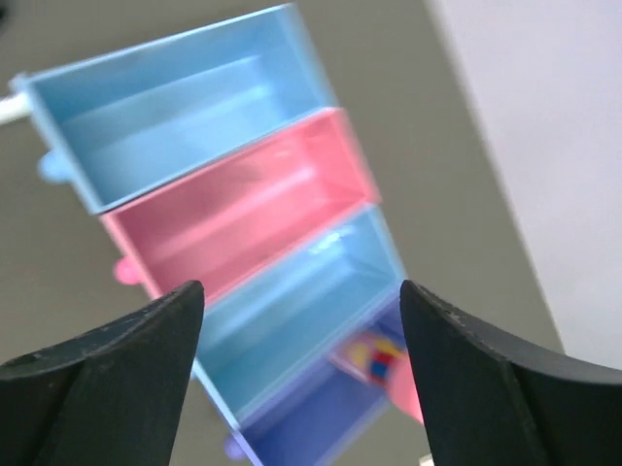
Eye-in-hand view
How far do the fingertips need to slide left or right to match up with the pink bin at (x=212, y=227)? Close to 0.074 m to the left.
Given the gripper's current pointing direction, how far ahead of the fingertips is the pink bin at (x=212, y=227)? About 0.119 m, forward only.
